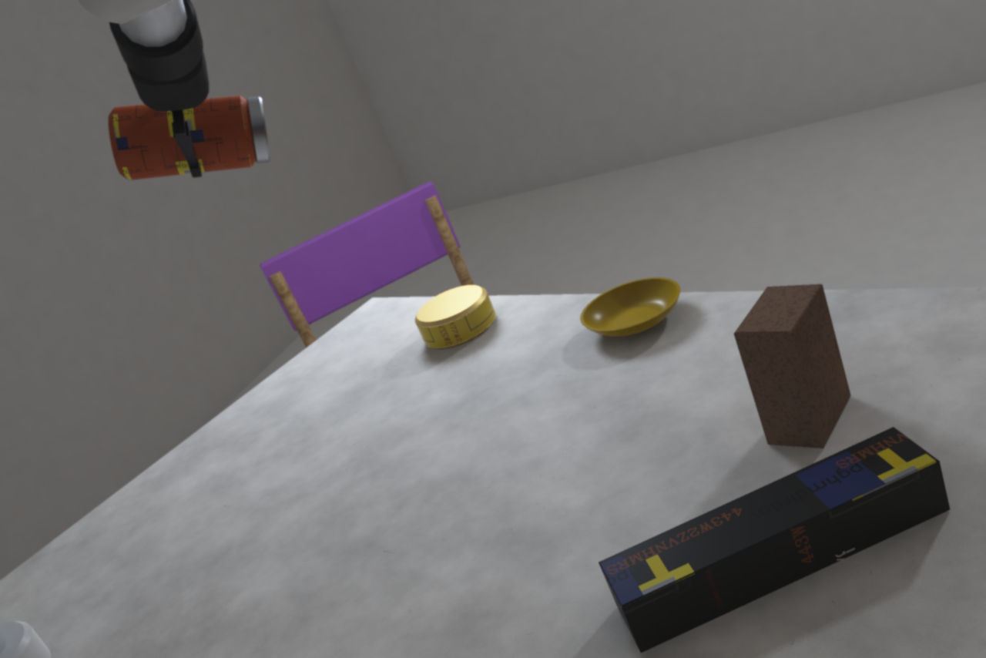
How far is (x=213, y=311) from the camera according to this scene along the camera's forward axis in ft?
12.21

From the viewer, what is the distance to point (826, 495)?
0.51m

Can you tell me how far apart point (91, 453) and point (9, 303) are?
1.879 ft

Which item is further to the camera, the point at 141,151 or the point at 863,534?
the point at 141,151

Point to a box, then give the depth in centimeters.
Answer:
(774, 536), 50.1 centimeters

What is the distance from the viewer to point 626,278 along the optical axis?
3.33m

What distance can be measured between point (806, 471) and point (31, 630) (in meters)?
0.60

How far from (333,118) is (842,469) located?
429.8cm

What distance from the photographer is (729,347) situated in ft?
2.51

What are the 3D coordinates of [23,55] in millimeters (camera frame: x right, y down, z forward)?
(-1609, -939, 3144)

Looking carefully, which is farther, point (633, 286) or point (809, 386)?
point (633, 286)

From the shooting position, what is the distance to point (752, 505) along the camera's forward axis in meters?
0.53

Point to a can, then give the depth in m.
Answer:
(455, 317), 0.962 m

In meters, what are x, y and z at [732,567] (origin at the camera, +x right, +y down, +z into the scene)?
(0.131, 0.131, 0.502)

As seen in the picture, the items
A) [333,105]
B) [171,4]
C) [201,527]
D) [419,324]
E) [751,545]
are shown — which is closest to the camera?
[751,545]

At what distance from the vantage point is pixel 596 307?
89.5 centimetres

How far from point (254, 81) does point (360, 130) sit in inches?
28.94

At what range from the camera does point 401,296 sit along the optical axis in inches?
160.67

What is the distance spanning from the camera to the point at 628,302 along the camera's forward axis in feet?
2.95
